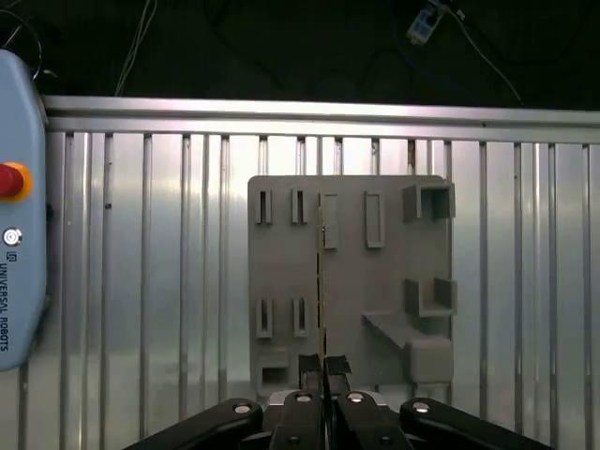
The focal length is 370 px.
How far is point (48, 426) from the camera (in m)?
0.369
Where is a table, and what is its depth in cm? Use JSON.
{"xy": [142, 282], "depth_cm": 38.0}
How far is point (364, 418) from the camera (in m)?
0.101
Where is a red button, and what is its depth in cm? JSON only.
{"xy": [10, 181], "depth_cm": 31.8}
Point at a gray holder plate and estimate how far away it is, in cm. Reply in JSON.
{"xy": [384, 282], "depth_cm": 38.6}
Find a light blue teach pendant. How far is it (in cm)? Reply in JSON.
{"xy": [19, 272], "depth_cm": 33.4}
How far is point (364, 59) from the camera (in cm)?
123.6
